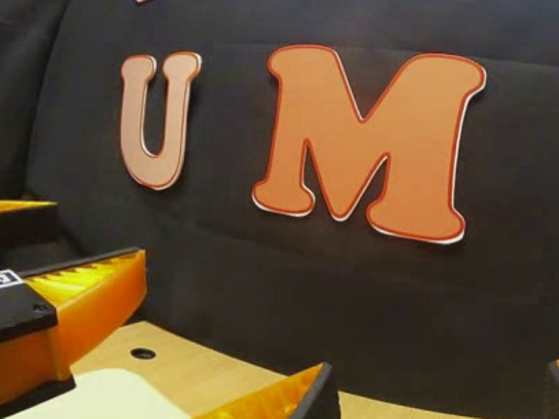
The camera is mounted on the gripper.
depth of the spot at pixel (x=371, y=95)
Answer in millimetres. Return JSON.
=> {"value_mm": 641}
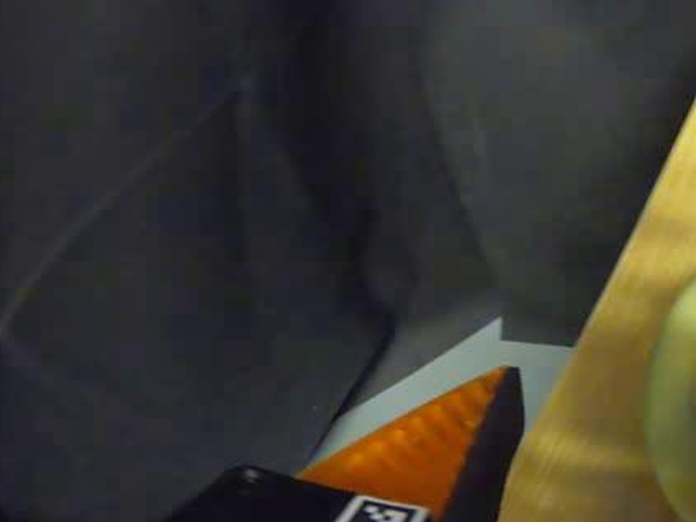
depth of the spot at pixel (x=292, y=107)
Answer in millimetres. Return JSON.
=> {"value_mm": 563}
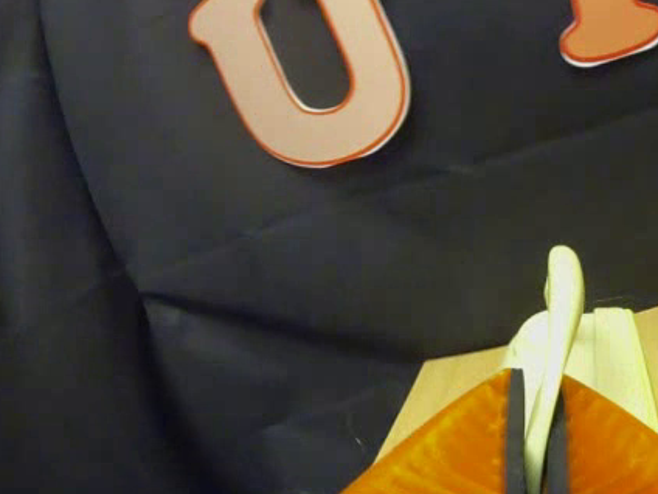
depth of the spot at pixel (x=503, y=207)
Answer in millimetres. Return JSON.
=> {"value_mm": 579}
